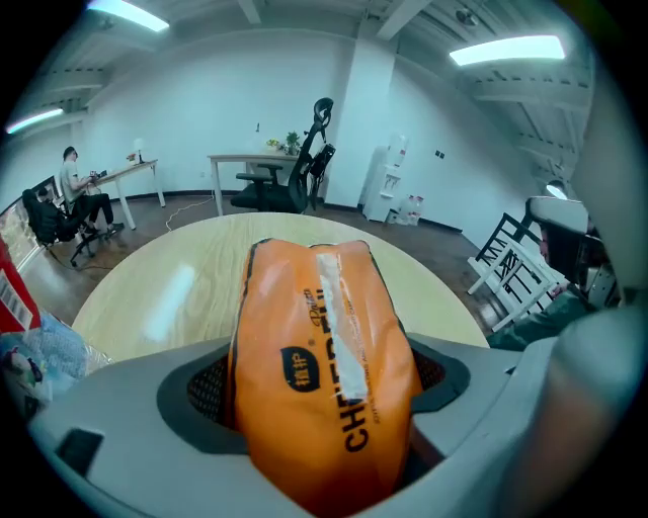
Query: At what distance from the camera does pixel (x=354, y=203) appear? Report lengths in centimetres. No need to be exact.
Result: Maybe 234 cm.
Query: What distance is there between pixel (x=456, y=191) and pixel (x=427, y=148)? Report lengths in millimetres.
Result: Estimated: 1048 mm.
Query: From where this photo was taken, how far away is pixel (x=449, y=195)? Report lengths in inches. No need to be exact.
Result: 87 in, roughly.
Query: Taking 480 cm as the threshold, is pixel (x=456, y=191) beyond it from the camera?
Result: No
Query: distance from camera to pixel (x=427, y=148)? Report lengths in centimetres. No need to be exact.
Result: Roughly 174 cm from the viewpoint.
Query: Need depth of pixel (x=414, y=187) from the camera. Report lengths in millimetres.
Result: Somewhere near 2148 mm.
